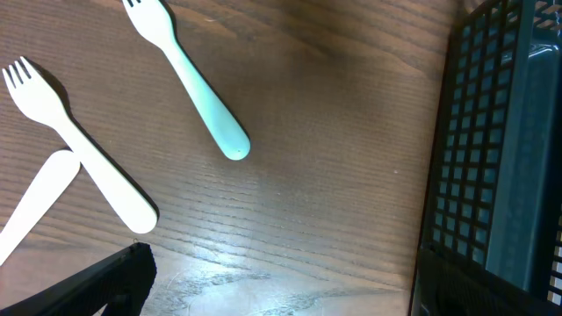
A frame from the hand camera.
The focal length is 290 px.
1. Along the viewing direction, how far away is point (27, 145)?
It's roughly 21.2 centimeters from the lens.
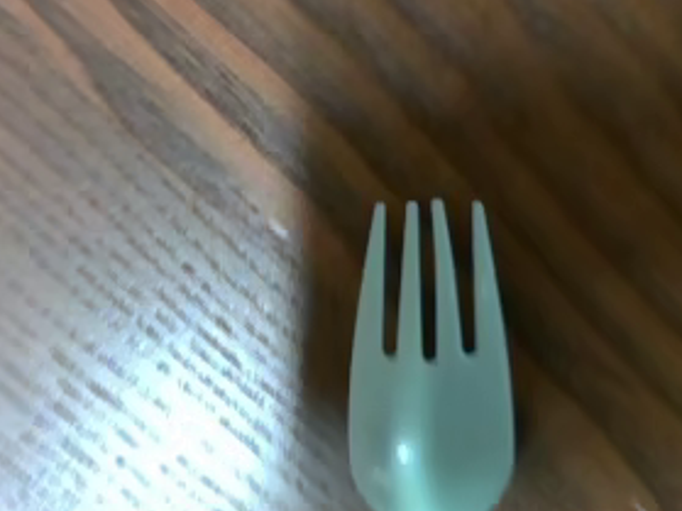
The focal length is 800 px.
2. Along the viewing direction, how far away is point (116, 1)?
It's roughly 13.0 centimeters from the lens.
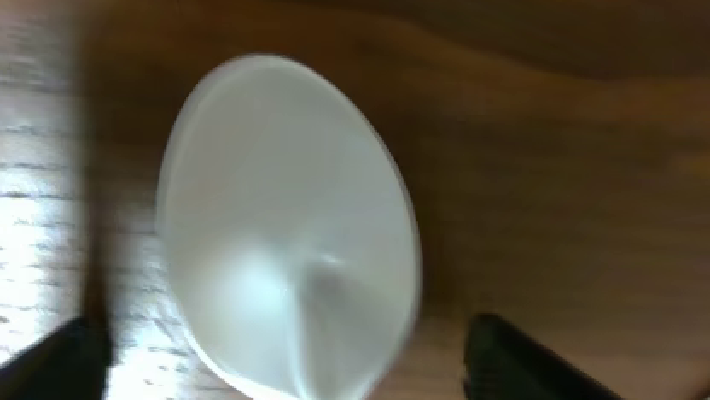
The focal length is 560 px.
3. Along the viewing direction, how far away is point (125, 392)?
It's roughly 10.0 centimeters from the lens.
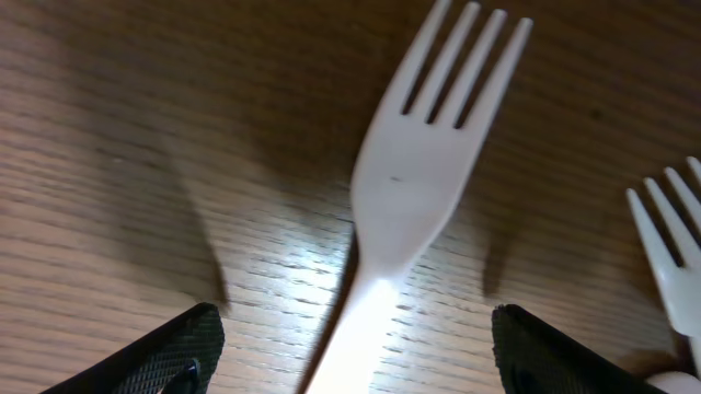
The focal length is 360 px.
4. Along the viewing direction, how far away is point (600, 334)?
It's roughly 11.3 centimeters from the lens.
